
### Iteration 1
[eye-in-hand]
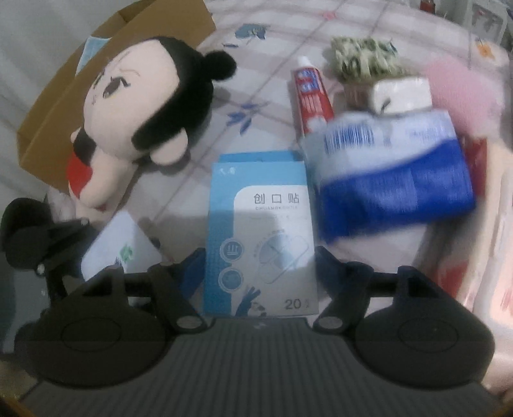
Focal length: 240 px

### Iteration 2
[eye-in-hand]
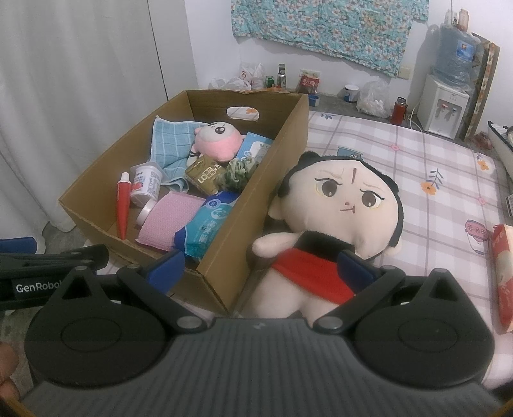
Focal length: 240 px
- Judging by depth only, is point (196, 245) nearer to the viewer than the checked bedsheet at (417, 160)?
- Yes
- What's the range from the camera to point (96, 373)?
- ~3.3 centimeters
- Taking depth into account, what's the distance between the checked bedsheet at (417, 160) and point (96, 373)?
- ~58.0 centimeters
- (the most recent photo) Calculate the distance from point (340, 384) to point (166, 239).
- ~30.9 centimeters
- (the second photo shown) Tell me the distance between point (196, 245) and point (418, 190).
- ~40.3 centimeters
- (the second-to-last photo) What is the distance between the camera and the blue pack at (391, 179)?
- ~13.6 centimeters
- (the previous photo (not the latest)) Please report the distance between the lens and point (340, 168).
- ~14.7 centimeters
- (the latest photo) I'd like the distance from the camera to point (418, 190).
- ~39.0 centimeters
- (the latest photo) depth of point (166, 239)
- ~31.0 centimeters
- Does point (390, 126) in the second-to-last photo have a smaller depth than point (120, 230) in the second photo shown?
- Yes
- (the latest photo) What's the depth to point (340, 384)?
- ~3.7 centimeters
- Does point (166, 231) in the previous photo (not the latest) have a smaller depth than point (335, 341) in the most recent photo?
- No
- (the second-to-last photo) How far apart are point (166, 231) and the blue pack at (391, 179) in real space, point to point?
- ~20.0 centimeters
